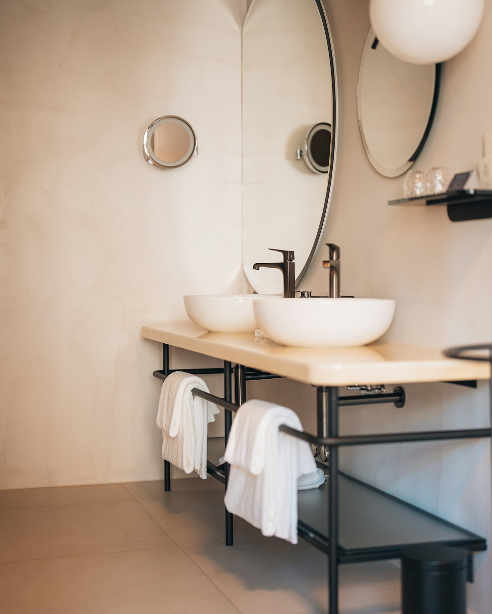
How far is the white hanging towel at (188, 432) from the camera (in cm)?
242.8
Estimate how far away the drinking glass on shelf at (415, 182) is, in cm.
174.1
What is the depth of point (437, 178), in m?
1.693
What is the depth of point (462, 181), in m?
1.640
